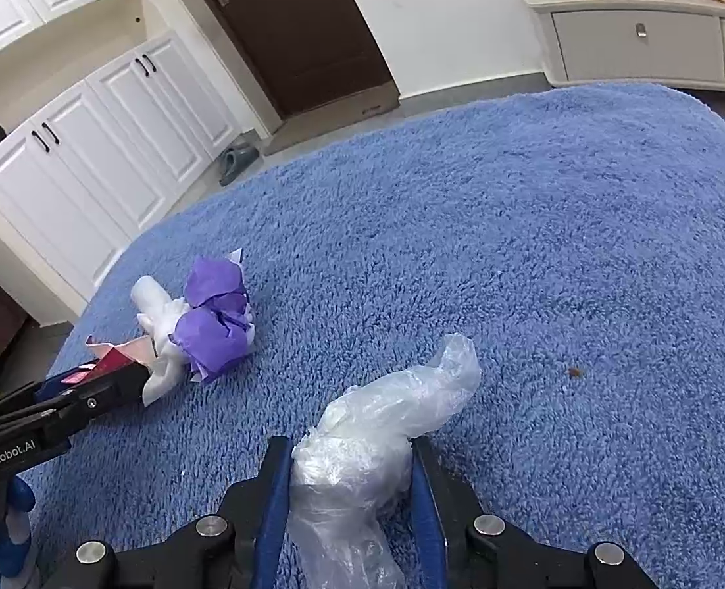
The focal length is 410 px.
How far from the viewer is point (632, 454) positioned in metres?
0.09

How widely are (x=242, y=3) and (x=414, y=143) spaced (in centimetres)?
240.8

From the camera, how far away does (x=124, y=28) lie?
1773mm

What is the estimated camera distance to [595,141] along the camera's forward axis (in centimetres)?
19.3

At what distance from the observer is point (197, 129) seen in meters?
2.04

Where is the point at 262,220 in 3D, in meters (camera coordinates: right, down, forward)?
(-0.071, -0.054, 0.283)

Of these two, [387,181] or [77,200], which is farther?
[77,200]

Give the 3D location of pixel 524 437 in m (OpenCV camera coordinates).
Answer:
(0.049, 0.042, 0.110)

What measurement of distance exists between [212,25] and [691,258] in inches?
102.79

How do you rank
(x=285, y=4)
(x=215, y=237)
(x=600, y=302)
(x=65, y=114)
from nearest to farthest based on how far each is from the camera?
(x=600, y=302)
(x=215, y=237)
(x=65, y=114)
(x=285, y=4)

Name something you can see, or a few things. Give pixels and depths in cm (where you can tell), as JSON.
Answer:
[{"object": "clear crumpled plastic bag", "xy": [367, 468]}, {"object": "small brown crumb", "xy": [574, 370], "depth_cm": 11.7}]

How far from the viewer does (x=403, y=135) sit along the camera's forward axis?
28.3 centimetres

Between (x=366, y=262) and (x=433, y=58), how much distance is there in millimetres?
1545

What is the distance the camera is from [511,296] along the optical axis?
14.8 cm

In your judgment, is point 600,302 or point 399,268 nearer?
point 600,302

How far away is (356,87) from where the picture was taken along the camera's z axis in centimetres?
218.0

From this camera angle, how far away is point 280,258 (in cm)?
23.8

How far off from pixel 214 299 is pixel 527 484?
0.502 ft
